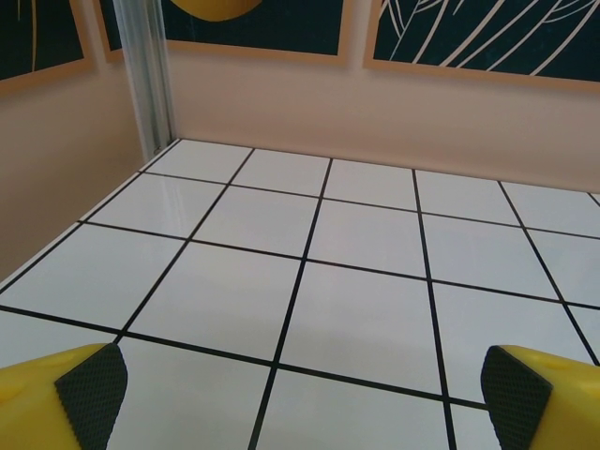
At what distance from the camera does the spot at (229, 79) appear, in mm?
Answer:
469 millimetres
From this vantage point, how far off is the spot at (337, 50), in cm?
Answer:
42.8 centimetres
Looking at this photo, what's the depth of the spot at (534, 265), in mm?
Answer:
312 millimetres
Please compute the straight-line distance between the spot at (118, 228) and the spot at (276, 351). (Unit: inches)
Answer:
7.4 inches
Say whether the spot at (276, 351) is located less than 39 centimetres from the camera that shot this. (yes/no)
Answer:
yes
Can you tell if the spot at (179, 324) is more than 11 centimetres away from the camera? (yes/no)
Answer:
yes
